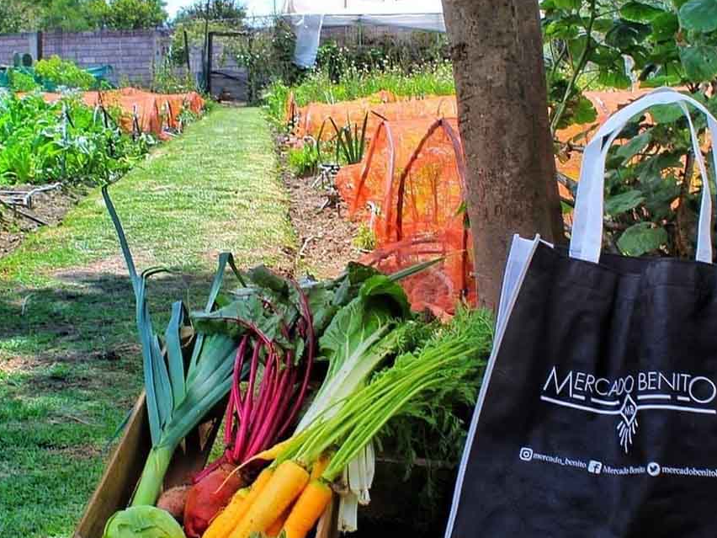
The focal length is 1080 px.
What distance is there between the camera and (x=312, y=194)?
1110cm

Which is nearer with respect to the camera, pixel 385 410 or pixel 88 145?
pixel 385 410

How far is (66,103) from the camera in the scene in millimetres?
13086

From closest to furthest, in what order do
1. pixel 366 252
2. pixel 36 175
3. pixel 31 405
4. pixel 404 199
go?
pixel 31 405 < pixel 404 199 < pixel 366 252 < pixel 36 175

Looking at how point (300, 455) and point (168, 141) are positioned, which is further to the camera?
point (168, 141)

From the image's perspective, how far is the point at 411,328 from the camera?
288cm

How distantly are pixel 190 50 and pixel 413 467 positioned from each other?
3506 centimetres

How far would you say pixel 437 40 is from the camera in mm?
27762

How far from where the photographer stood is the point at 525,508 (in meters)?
2.37

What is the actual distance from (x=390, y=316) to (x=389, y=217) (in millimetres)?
2115

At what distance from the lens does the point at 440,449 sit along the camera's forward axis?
2.65m

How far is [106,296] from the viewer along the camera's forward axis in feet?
20.3

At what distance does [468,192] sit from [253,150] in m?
13.1

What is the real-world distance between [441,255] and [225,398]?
5.24ft

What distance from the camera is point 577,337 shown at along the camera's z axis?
2385 mm

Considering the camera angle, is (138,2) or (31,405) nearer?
(31,405)

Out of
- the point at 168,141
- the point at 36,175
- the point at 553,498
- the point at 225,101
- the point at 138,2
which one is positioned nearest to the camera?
the point at 553,498

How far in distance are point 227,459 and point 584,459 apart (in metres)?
0.87

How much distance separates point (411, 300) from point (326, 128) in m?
9.18

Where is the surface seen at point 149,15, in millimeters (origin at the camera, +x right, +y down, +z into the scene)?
(-15199, -18405, 78835)

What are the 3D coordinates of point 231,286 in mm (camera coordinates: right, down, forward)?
(-756, 105, 6412)

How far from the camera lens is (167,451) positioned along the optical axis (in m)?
2.69

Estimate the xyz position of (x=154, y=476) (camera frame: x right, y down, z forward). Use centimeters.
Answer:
(-50, 51, 263)
